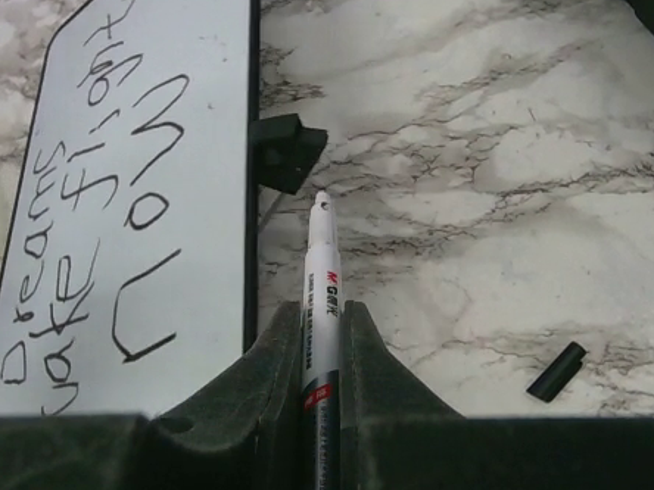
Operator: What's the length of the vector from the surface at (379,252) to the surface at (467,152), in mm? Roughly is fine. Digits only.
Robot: 95
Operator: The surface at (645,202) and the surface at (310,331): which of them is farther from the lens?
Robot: surface at (645,202)
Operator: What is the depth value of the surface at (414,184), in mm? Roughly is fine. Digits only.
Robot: 414
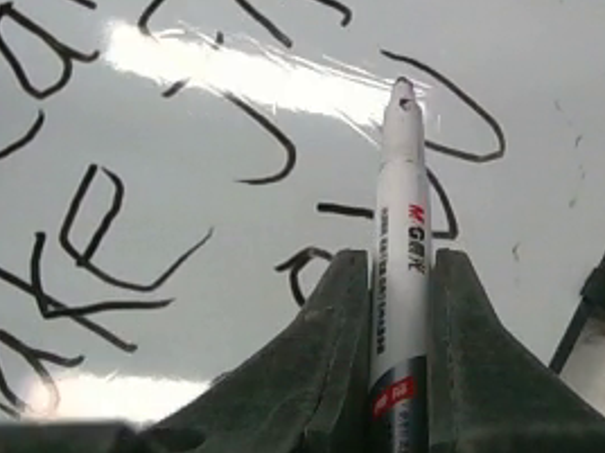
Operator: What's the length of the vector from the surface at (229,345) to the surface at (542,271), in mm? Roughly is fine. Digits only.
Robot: 125
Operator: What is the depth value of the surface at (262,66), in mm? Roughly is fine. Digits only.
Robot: 354
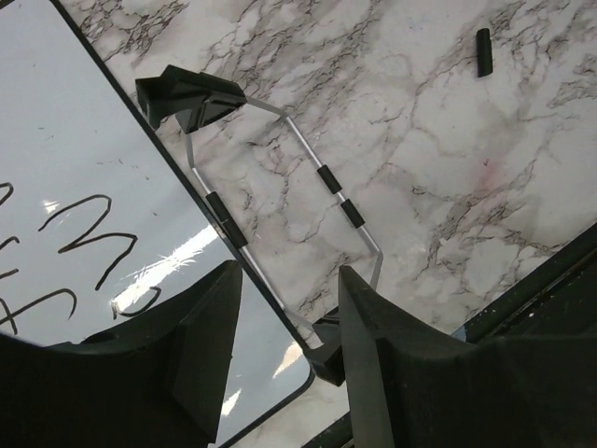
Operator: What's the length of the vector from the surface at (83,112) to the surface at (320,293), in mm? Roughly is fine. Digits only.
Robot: 257
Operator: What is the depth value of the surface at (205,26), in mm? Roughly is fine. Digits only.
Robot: 319
